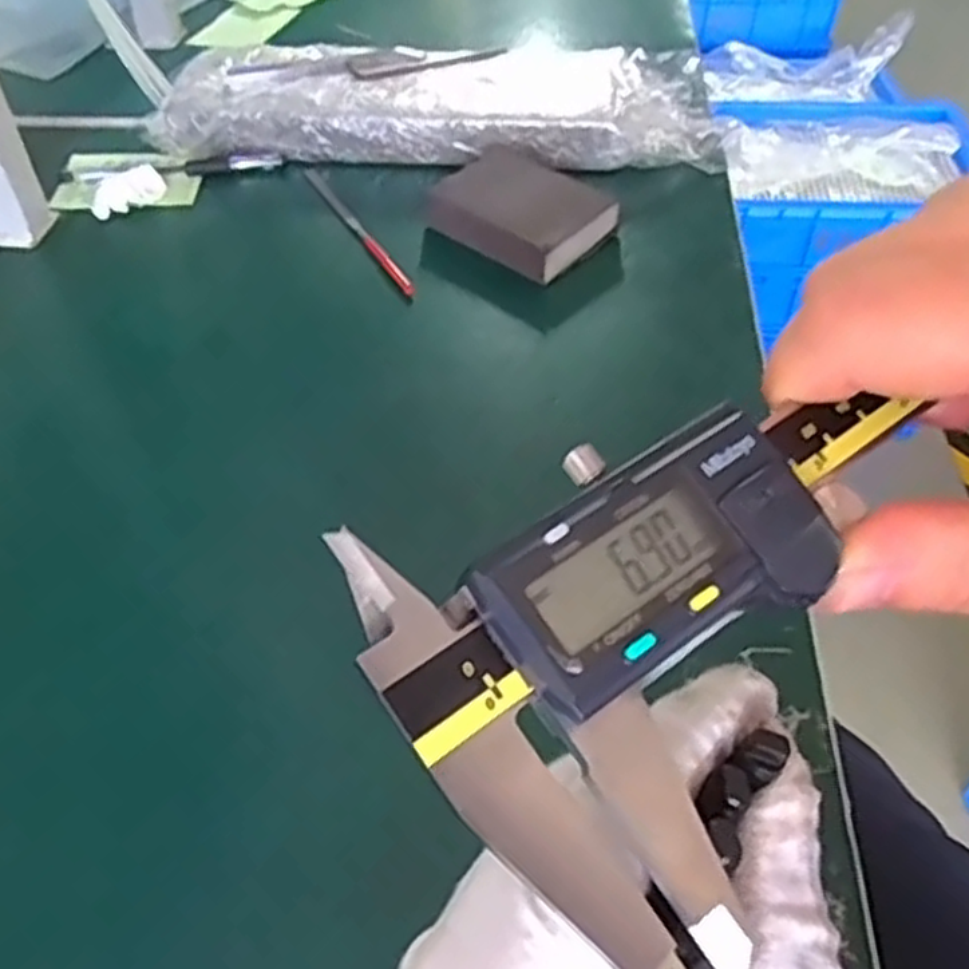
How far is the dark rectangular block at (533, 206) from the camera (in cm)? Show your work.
Edge pixels: (445, 177), (591, 251)
Real size ≈ 9.5 cm
Size in pixels = √((591 - 445)² + (251 - 177)²) = 164 px
Focal length ≈ 950 px
Depth = focal length × real size / size in pixels = 950 × 9.5 / 164 = 55.0 cm
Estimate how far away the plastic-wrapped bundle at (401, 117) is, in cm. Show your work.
Edge pixels: (161, 106), (709, 110)
Real size ≈ 36.5 cm
Size in pixels = √((709 - 161)² + (110 - 106)²) = 548 px
Depth = focal length × real size / size in pixels = 950 × 36.5 / 548 = 63.3 cm
